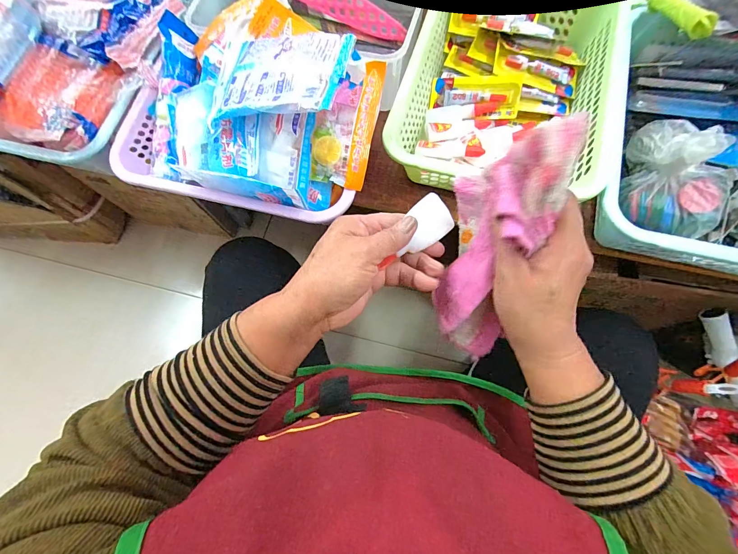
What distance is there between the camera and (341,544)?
145 millimetres

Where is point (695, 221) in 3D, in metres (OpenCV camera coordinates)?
(0.343, -0.058, 0.364)

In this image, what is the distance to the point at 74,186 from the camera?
0.820 m

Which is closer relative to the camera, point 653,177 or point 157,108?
point 653,177

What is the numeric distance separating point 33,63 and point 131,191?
436 millimetres

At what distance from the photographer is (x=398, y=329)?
2.858 ft

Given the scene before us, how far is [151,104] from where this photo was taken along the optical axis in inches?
17.83

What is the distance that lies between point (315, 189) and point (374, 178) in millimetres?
115

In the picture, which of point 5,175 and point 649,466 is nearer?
point 649,466

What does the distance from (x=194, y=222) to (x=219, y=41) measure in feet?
1.934

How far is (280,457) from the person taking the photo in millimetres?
203

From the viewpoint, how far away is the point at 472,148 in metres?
0.448

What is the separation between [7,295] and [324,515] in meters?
1.342

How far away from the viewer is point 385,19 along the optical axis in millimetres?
541

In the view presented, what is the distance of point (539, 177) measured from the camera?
0.790 ft

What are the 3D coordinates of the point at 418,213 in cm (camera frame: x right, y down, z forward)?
(4.5, -5.7, 31.0)

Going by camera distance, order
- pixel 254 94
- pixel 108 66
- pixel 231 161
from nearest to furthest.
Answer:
pixel 254 94, pixel 231 161, pixel 108 66

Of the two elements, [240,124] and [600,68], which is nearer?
[240,124]

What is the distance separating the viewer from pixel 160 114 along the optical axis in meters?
0.446

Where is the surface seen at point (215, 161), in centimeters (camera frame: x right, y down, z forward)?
(-17.7, -13.3, 40.0)

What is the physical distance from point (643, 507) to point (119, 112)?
66.0 centimetres

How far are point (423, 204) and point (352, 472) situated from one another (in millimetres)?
218

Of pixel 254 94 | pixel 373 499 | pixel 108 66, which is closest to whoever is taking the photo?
pixel 373 499
